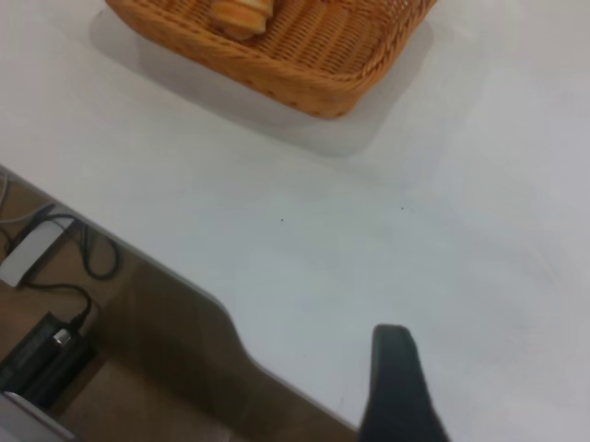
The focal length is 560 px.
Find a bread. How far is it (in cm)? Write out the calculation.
Location: (241, 14)
Edges: (212, 20), (266, 20)
Size in the image = 266 - 212 = 54 px
Actual size ~ 4.9 cm
Depth = focal length * actual size / size in the image = 560 * 4.9 / 54 = 50.8 cm
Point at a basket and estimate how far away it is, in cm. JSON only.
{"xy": [304, 77], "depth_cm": 41.5}
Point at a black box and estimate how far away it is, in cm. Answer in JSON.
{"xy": [37, 354], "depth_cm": 111.0}
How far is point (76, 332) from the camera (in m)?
1.155
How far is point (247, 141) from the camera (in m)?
0.490
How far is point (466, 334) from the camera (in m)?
0.428
